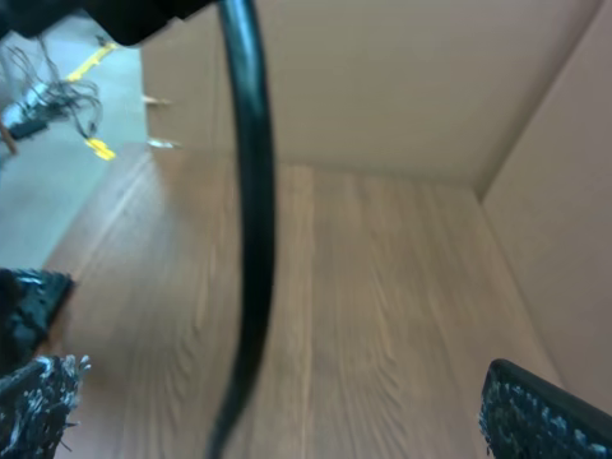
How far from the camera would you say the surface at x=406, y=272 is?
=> ~74.9 centimeters
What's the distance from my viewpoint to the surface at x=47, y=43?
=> ~329.1 centimeters
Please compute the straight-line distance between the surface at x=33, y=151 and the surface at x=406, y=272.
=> ~232.0 centimeters
